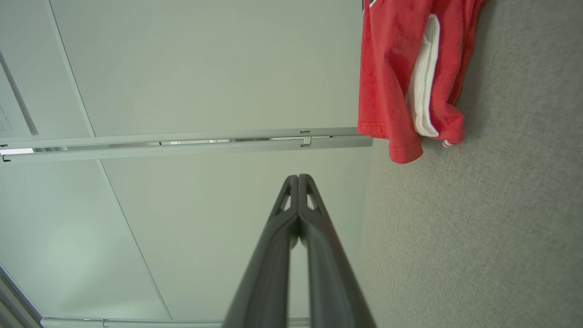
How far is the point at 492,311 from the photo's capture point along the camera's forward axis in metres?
0.147

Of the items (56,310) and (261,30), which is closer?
(261,30)

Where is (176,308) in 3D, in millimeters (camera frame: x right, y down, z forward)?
(-551, 695, 1054)

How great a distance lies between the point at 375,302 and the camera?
353mm

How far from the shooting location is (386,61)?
0.187 meters

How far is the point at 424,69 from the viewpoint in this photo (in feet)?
0.592

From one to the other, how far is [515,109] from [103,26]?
88.1cm

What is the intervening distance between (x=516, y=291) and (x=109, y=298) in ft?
4.719

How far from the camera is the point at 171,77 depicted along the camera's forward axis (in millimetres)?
665

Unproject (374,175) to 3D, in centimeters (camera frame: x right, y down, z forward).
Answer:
(11.9, 1.7, 32.4)

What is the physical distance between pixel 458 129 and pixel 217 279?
109.6 cm

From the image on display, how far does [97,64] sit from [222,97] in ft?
1.216

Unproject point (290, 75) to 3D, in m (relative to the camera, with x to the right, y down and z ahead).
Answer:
(-0.004, -0.266, 0.680)

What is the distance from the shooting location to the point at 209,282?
3.287 feet

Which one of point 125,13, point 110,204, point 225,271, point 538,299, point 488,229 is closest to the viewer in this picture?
point 538,299

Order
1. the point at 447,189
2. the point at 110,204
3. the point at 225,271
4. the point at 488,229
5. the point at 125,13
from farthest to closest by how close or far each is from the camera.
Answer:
the point at 225,271 → the point at 110,204 → the point at 125,13 → the point at 447,189 → the point at 488,229

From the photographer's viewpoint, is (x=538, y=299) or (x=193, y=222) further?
(x=193, y=222)

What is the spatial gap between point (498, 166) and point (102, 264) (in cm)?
129.5

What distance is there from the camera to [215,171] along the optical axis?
79.0 centimetres

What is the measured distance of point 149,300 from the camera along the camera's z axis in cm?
102.3

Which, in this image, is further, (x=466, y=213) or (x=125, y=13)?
(x=125, y=13)

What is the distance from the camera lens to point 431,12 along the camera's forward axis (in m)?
0.163

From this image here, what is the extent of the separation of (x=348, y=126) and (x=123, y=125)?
735 mm
